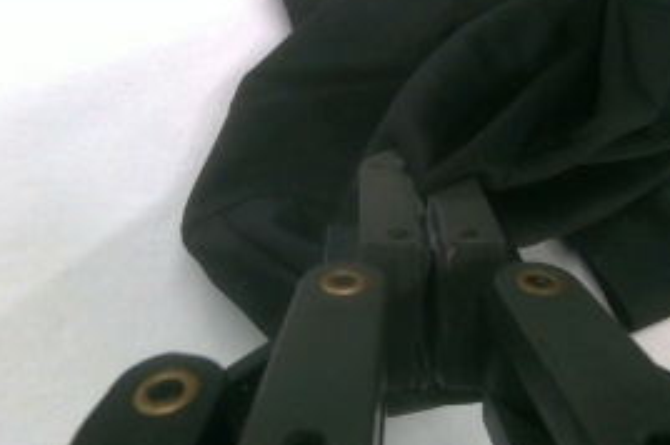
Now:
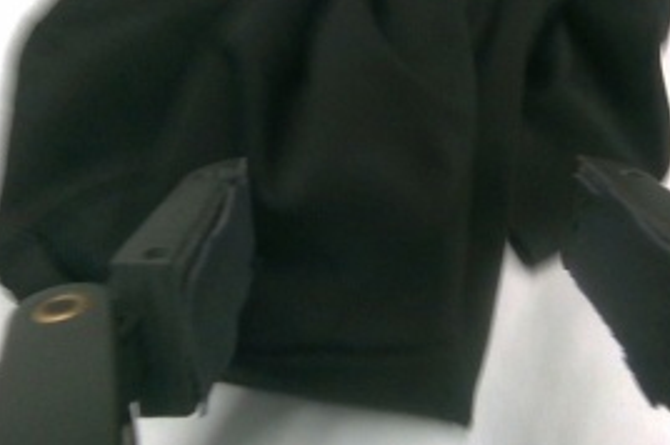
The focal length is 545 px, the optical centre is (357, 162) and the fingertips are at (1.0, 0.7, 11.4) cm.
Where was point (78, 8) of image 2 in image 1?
[285, 64]
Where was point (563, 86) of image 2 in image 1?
[666, 190]
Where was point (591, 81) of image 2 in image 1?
out of view
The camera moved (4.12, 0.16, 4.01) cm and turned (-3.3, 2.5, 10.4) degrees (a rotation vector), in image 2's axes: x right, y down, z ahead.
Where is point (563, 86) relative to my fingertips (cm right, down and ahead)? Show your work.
In image 1: (666, 190)
Lens distortion: small
With the camera's turn undone = (666, 190) rotated by (3.3, -2.5, -10.4) degrees = (633, 106)
Shift in x = 633 − 563 = 70 px
Pixels from centre = 633 − 357 = 276 px
Depth = (focal length × move right − pixels from centre × move ahead) ÷ shift = (545 × 4.12 − 276 × 4.01) ÷ 70 = (2245.4 − 1106.76) ÷ 70 = 1138.64 ÷ 70 = 16.3 cm
Right of the camera = (x − centre x) × depth ÷ focal length = (563 − 357) × 16.3 ÷ 545 = 6.2 cm
Down from the camera = (y − centre y) × depth ÷ focal length = (86 − 162) × 16.3 ÷ 545 = -2.3 cm
From the fingertips = (right, down, depth) − fingertips = (6.2, -2.3, 16.3) − (1.0, 0.7, 11.4) = (5.2, -3.0, 4.9) cm
Between the fingers? no
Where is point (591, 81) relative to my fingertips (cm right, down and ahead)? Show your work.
In image 1: out of view, so can't triangulate
Depth ≈ 17.6 cm
Right of the camera = (x − centre x) × depth ÷ focal length = (591 − 357) × 17.6 ÷ 545 = 7.6 cm
Down from the camera = (y − centre y) × depth ÷ focal length = (81 − 162) × 17.6 ÷ 545 = -2.6 cm
From the fingertips = (right, down, depth) − fingertips = (7.6, -2.6, 17.6) − (1.0, 0.7, 11.4) = (6.6, -3.3, 6.2) cm
Between the fingers? no
